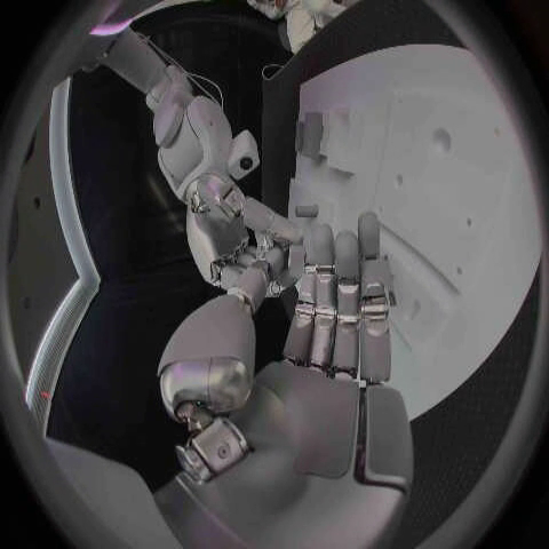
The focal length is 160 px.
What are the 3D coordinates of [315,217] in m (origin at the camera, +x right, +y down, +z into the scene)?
(0.067, -0.079, 0.256)

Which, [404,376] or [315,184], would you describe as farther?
[315,184]

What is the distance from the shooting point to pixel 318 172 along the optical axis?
0.777 ft

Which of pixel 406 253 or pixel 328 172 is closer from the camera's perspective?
pixel 406 253

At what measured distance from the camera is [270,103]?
38.7cm

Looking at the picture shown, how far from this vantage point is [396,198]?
0.371ft

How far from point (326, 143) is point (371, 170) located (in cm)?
8.5

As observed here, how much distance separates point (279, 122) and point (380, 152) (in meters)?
0.351

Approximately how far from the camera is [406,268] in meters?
0.115

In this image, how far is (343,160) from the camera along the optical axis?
15.5 cm

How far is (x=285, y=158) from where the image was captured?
14.37 inches

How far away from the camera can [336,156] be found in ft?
0.539

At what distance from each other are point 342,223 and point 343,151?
0.262 feet

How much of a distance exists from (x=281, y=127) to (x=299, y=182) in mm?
179

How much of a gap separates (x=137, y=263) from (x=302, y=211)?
151.1 centimetres

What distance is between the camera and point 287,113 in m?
0.304

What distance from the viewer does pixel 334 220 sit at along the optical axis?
0.719 ft

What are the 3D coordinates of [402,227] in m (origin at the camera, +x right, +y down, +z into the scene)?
(0.117, -0.035, 0.113)

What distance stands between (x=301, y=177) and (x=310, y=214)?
10.2cm

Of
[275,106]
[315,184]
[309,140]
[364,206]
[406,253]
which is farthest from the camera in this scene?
[275,106]

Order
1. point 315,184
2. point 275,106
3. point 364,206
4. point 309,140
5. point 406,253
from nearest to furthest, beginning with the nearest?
1. point 406,253
2. point 364,206
3. point 309,140
4. point 315,184
5. point 275,106

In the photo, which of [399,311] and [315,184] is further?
[315,184]

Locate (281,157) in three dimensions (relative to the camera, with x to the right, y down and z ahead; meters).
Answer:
(0.016, -0.263, 0.386)
